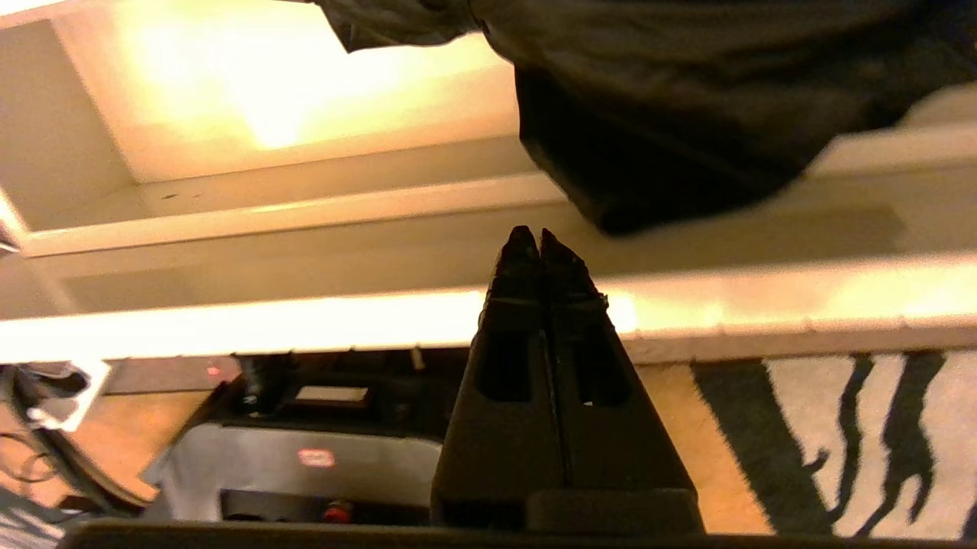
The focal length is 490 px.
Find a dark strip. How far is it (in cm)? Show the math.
Pixel: (734, 382)
Endpoints: (738, 459), (792, 436)
Apparent size = √((792 - 738)² + (459 - 436)²) = 59 px
Actual size ≈ 7.7 cm
Depth = focal length · actual size / apparent size = 490 · 7.7 / 59 = 63.9 cm
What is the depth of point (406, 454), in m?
0.41
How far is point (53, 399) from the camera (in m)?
0.79
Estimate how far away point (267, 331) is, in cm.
16.3
